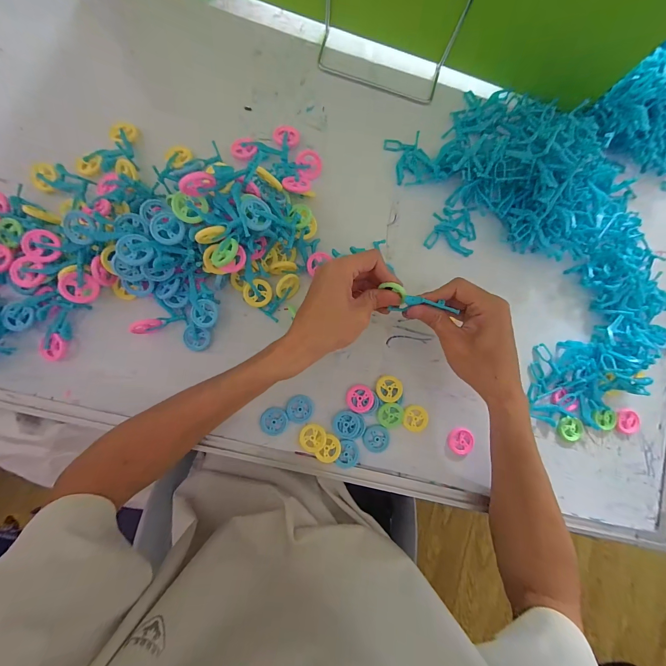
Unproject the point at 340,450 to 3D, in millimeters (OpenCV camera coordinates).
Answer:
(9, 130, 317)

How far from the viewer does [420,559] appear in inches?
32.46

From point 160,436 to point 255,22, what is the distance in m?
0.48

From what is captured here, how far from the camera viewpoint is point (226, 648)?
0.25 m

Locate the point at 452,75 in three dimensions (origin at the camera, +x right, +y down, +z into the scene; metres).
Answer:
(0.152, -0.328, 0.367)

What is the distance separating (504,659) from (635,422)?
0.30 metres

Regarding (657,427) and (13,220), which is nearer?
(13,220)

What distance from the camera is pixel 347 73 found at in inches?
14.06

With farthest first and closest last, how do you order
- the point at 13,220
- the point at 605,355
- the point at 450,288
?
the point at 605,355
the point at 13,220
the point at 450,288

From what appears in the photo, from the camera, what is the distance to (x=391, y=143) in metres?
0.35

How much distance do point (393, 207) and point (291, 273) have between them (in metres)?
0.15

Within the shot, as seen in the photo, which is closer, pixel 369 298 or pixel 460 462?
pixel 369 298

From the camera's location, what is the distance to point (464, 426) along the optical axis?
336mm

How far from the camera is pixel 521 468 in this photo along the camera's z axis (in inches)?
10.66

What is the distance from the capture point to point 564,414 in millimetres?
338

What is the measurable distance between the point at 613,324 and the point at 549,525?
9.56 inches

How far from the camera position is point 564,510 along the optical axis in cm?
34.4

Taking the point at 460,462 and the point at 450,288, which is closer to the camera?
the point at 450,288

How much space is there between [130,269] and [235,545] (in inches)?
12.05

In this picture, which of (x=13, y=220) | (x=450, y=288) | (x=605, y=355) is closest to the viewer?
(x=450, y=288)

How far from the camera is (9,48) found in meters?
0.33

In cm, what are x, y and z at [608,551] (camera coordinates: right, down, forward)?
(84.4, 66.8, 88.2)

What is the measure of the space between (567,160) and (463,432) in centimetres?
30.9
